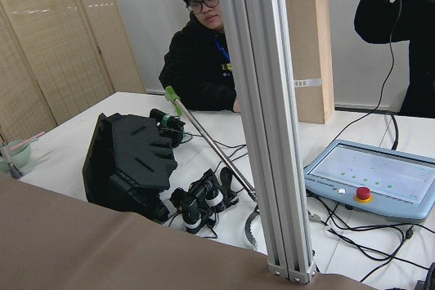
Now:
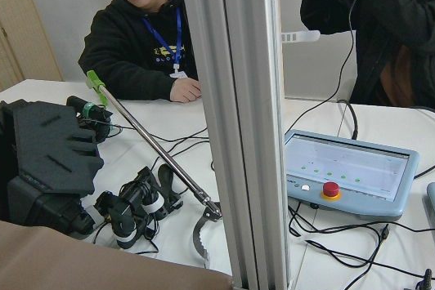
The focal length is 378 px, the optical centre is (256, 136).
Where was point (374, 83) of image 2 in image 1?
[426, 94]
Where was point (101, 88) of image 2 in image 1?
[177, 101]
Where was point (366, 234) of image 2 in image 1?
[392, 233]
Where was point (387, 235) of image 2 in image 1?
[411, 235]
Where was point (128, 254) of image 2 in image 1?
[193, 236]
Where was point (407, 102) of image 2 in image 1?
out of view
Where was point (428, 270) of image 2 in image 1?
[434, 264]
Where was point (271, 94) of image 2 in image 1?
[284, 123]
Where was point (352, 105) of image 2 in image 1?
[395, 117]
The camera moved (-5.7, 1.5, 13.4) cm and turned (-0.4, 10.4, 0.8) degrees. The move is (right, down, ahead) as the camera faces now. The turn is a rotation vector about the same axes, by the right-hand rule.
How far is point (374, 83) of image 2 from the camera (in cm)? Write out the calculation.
Match in image 1: (426, 94)
Lens distortion: small
With the camera's turn undone = (426, 94) rotated by (0.4, -10.4, -0.8) degrees = (348, 92)
Disparity in x = 348 − 374 = -26 px
Pixels from centre = 348 − 256 = 92 px
Depth = (focal length × move right − pixels from centre × move ahead) ÷ disparity = (378 × (-5.7) − 92 × 13.4) ÷ (-26) = (-2154.6 − 1232.8) ÷ (-26) = -3387.4 ÷ (-26) = 130.3 cm
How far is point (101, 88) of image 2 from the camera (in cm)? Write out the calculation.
Match in image 1: (177, 101)
Lens distortion: small
With the camera's turn undone = (177, 101) rotated by (0.4, -10.4, -0.8) degrees = (101, 98)
Disparity in y = 98 − 88 = 10 px
Pixels from centre = 98 − 136 = -38 px
Depth = (focal length × move down − pixels from centre × move ahead) ÷ disparity = (378 × 1.5 − (-38) × 13.4) ÷ 10 = (567 − (-509.2)) ÷ 10 = 1076.2 ÷ 10 = 107.6 cm
